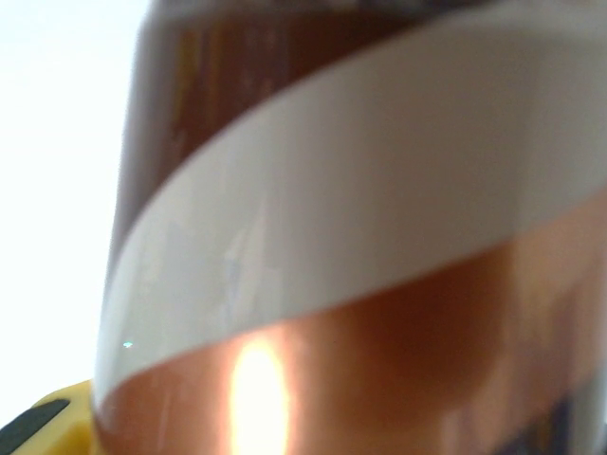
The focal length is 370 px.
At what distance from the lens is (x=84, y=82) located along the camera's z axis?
106mm

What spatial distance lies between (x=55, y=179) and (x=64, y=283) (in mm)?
38

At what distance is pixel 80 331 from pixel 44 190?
53 mm

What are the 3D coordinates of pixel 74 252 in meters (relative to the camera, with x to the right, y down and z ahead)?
(-0.077, 0.008, 0.125)

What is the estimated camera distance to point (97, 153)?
0.112m

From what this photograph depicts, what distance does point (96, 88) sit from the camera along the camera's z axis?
106 mm

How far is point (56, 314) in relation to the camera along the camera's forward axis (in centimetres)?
13.4

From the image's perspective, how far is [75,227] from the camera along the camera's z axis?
122 millimetres

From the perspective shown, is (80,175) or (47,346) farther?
(47,346)

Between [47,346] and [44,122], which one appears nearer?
[44,122]

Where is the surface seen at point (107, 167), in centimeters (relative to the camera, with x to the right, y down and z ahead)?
(-6.0, -1.9, 11.4)

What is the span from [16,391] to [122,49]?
14.0cm

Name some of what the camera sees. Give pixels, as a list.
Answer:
- brown-and-white bottle (360, 237)

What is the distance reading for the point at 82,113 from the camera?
10.9 centimetres

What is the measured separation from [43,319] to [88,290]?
0.024m

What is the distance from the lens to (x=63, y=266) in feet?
0.416

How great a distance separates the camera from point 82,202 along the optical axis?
118 millimetres
